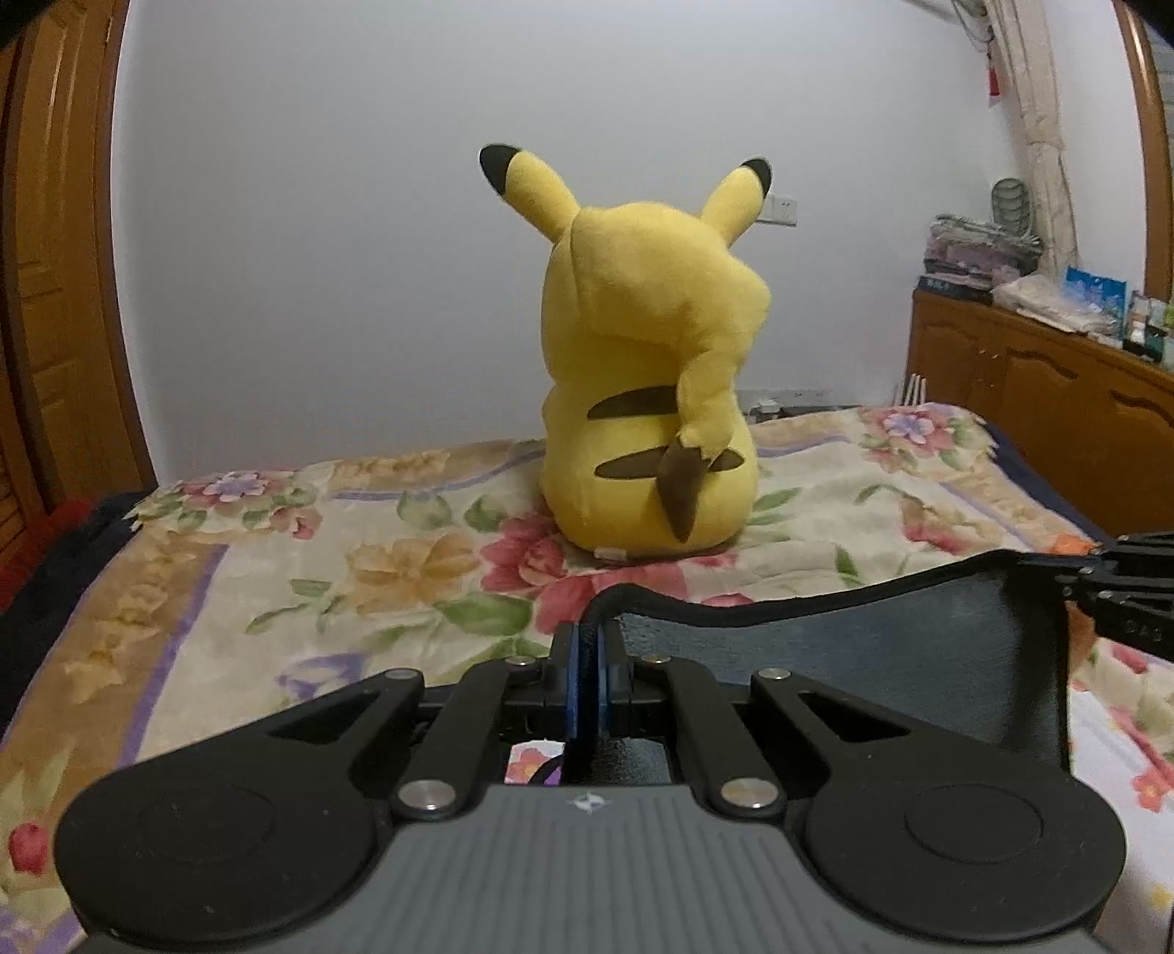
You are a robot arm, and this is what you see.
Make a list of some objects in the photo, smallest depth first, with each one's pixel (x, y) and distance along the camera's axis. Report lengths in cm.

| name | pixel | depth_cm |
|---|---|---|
| yellow Pikachu plush toy | [650, 321] | 44.6 |
| wooden door | [1040, 404] | 108.6 |
| stack of folded clothes | [965, 258] | 128.8 |
| white wall socket | [777, 209] | 136.0 |
| wooden door | [947, 349] | 143.2 |

